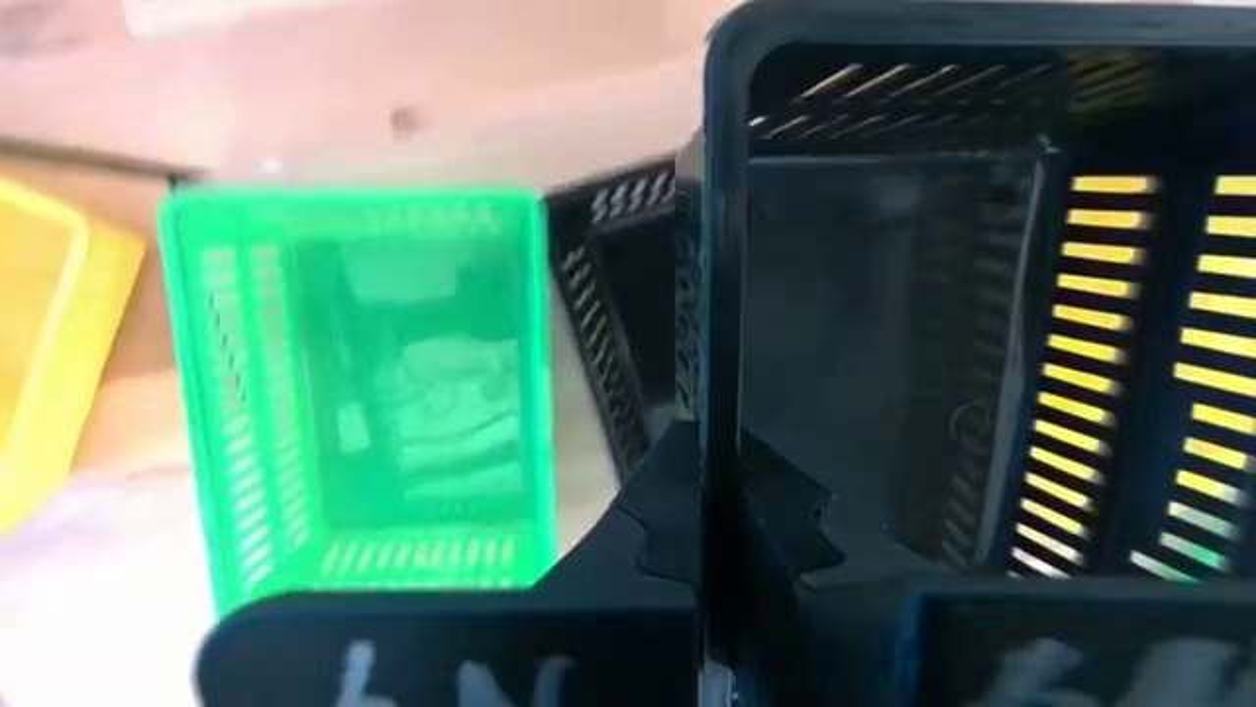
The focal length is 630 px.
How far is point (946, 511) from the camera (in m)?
0.210
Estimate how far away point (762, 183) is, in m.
0.172
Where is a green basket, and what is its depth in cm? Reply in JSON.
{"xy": [354, 381], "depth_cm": 26.7}
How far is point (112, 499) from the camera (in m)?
0.281
